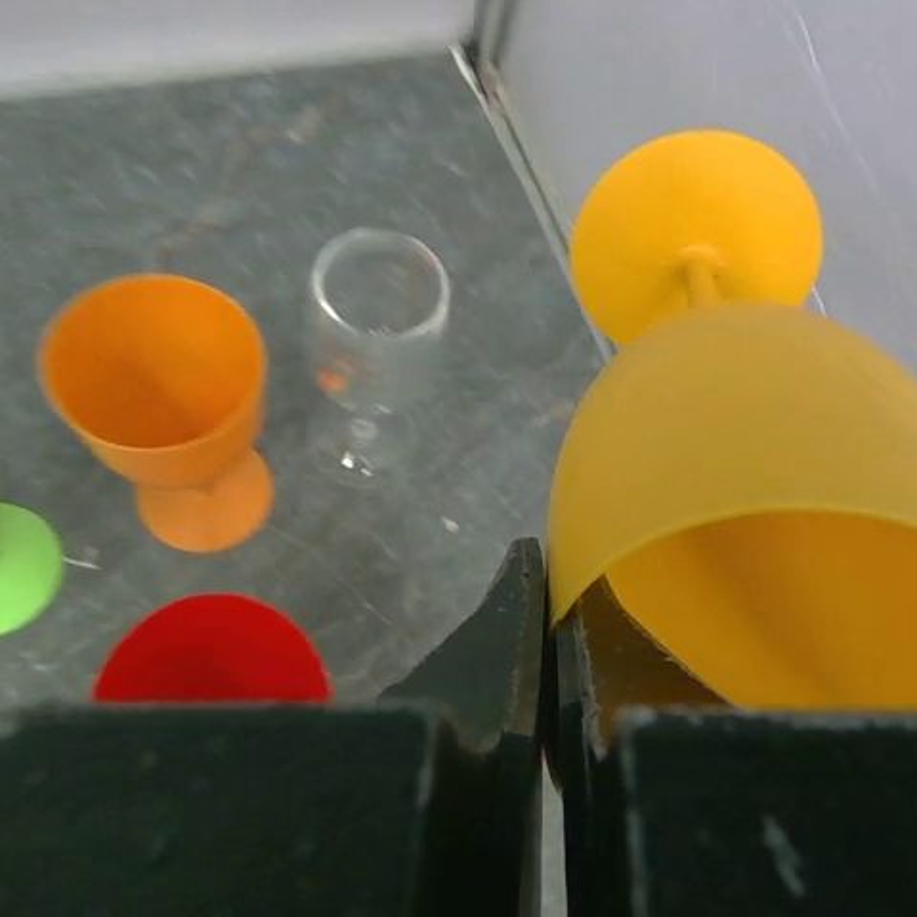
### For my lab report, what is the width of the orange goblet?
around 8.0cm

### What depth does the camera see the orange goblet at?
around 38.1cm

